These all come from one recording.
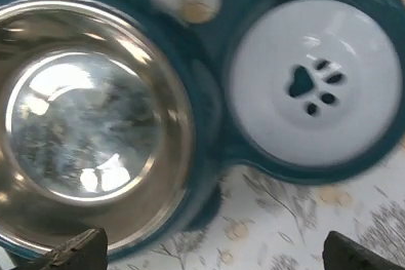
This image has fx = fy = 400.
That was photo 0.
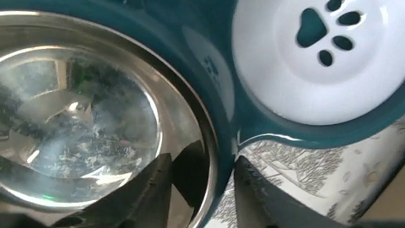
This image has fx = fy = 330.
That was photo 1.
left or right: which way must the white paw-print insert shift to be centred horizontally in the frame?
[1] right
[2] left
2
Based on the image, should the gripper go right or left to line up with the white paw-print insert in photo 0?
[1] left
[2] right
2
